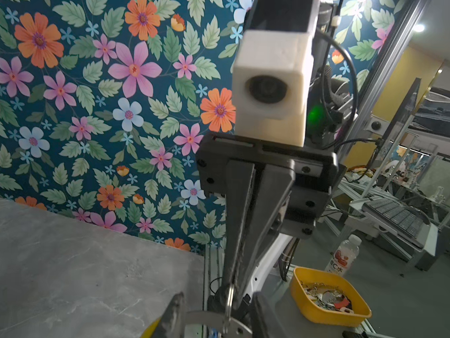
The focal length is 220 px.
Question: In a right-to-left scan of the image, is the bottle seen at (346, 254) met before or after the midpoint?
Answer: before

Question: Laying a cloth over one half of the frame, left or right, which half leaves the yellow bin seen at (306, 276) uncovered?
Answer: left

